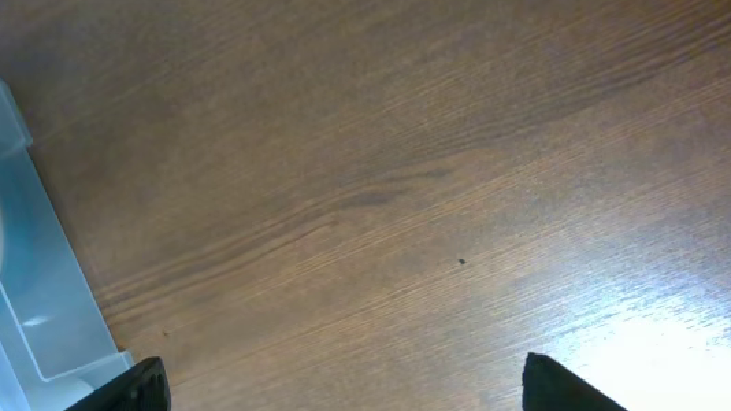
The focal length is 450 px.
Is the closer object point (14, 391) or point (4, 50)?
point (14, 391)

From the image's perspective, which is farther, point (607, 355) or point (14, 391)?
point (607, 355)

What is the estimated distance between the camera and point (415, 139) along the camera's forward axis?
362 mm

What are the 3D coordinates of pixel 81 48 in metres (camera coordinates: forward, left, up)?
(0.378, 0.252, 0.139)

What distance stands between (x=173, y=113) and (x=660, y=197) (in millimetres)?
397

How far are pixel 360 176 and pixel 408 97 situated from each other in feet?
0.240

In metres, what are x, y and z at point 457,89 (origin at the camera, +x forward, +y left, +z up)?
(0.361, -0.073, 0.092)

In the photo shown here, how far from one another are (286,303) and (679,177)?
12.61 inches

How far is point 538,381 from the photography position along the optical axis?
88 millimetres

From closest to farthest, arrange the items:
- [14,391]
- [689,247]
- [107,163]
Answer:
[14,391] → [689,247] → [107,163]

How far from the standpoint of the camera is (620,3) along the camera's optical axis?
0.356m

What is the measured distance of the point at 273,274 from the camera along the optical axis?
1.201ft

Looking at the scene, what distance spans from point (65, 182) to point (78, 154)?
29 mm

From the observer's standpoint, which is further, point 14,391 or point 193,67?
point 193,67

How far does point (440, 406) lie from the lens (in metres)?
0.357

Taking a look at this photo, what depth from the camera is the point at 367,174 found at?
363 mm

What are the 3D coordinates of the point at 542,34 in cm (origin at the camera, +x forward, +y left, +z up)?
(35.8, -13.7, 13.3)

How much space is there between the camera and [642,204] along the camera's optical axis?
35.2 cm

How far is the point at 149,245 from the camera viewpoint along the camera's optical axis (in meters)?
0.372

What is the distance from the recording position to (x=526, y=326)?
13.97 inches

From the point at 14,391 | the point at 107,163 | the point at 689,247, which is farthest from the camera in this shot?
the point at 107,163

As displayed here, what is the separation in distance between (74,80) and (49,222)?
0.128 m

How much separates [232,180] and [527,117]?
244mm
